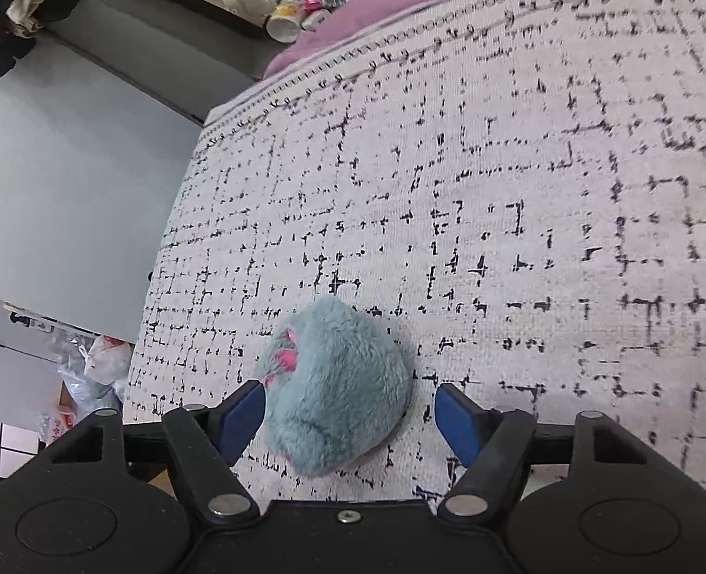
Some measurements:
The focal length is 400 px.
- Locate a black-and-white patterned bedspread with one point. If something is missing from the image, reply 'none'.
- 500,206
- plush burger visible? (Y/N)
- N.
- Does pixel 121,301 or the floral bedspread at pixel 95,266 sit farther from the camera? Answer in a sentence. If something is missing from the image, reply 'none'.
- none
